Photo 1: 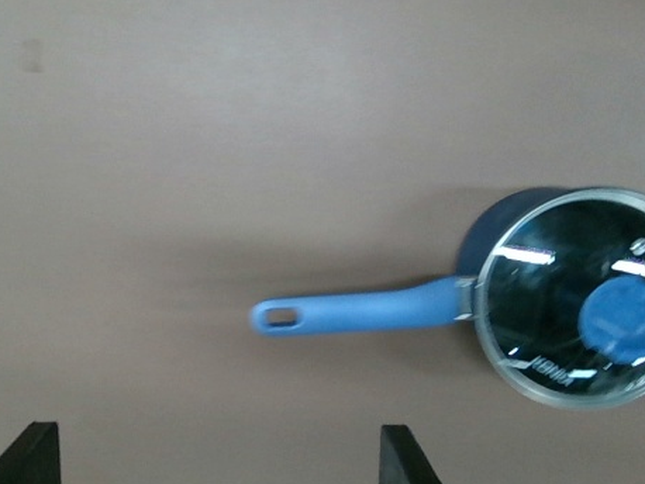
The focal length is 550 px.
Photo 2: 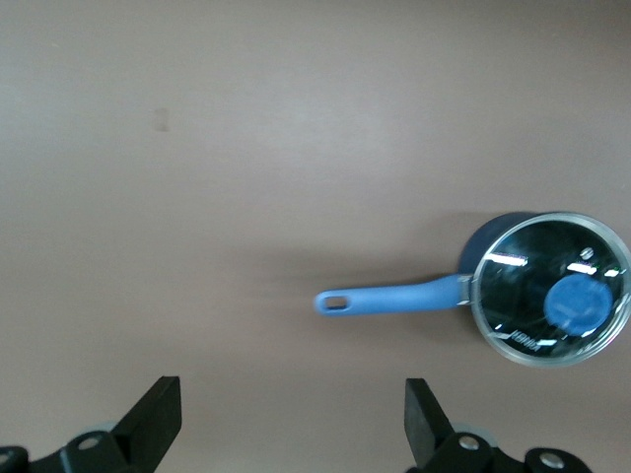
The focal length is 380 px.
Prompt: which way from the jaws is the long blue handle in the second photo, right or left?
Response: Right

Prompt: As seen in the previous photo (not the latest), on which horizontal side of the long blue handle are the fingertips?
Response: Left

